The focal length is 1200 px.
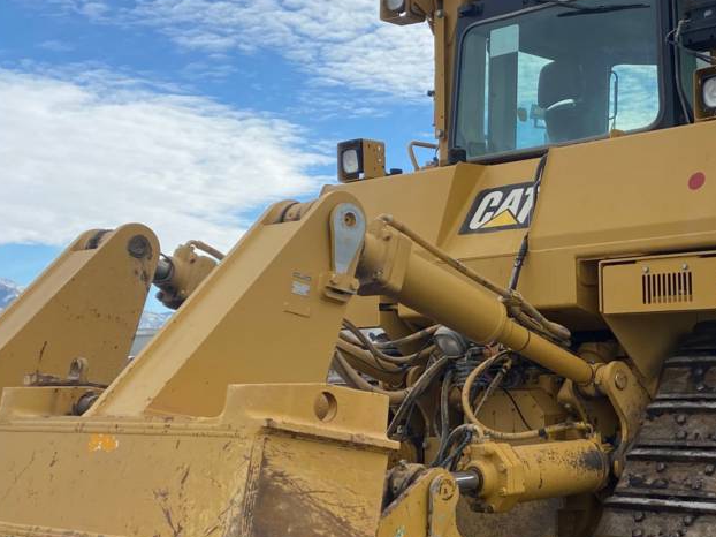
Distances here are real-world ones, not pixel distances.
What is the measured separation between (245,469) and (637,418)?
2.19 m

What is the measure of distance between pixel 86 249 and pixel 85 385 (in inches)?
22.7

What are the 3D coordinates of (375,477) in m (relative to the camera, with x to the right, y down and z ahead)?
(0.05, 0.54, 3.09)

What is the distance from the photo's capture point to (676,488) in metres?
4.08

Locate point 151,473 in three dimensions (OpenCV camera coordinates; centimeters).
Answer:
(-50, 50, 303)

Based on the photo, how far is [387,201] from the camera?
5.69 meters

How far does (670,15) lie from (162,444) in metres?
3.30

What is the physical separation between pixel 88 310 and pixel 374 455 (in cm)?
162

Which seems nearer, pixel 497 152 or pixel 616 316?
pixel 616 316

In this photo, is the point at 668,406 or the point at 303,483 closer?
the point at 303,483

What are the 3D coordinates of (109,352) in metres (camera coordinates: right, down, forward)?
(-0.86, 0.30, 4.40)

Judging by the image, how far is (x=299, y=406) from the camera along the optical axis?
2.98m

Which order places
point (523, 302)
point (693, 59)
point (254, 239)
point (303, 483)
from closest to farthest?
point (303, 483) < point (254, 239) < point (523, 302) < point (693, 59)

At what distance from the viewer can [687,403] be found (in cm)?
437

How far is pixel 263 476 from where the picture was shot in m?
2.86

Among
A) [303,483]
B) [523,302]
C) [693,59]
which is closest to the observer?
[303,483]

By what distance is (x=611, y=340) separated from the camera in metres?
4.86

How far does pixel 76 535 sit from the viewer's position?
3154 millimetres

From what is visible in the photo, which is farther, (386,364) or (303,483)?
(386,364)

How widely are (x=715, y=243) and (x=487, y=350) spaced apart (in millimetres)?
1008

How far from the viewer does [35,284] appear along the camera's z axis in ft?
14.7

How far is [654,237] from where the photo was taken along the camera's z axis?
445cm

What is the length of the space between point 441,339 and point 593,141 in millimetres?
1059
